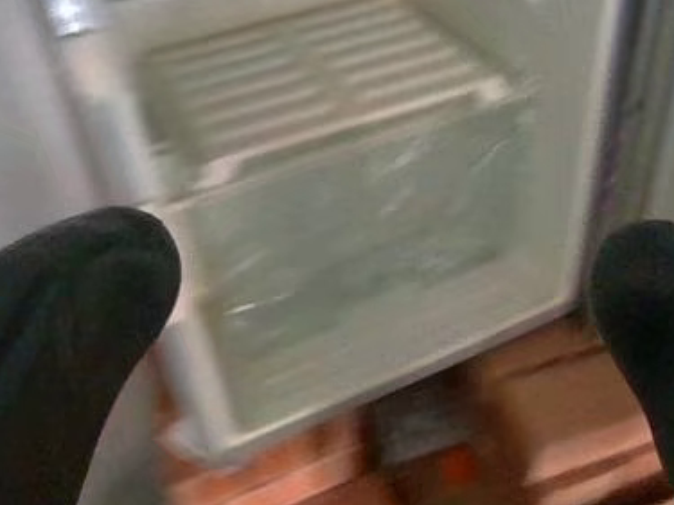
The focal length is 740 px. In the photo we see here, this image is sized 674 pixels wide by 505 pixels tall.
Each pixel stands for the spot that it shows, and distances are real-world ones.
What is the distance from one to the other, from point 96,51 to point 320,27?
0.414 m

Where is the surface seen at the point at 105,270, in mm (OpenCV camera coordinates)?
(-26, 2, 82)

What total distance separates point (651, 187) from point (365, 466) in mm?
438

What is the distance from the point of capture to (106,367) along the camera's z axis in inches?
3.42

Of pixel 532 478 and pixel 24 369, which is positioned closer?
pixel 24 369

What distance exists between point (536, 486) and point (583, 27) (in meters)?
0.438

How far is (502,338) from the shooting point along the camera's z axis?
76.7 centimetres

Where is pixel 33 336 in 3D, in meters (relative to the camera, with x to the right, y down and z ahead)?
(-0.028, 0.008, 0.067)

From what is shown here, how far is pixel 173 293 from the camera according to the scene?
0.104 meters

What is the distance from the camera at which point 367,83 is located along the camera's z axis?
0.687 m

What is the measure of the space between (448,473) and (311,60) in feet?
1.645

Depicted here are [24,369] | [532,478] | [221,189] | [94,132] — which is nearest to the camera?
[24,369]

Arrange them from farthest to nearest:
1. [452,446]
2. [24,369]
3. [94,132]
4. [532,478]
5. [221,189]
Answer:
[452,446]
[532,478]
[221,189]
[94,132]
[24,369]

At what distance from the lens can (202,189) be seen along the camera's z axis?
59.8 cm

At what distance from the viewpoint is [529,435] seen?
2.342 ft

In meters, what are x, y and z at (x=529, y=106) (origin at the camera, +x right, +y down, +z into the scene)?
(0.180, -0.137, 0.683)

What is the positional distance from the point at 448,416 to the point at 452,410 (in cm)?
1.2

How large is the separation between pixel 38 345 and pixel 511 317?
2.415 feet

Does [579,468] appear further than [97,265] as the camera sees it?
Yes

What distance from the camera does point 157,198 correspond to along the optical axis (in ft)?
1.639

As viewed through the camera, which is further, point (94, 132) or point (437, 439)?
point (437, 439)

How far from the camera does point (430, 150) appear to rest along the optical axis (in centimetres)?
67.8

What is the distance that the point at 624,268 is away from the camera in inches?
3.75
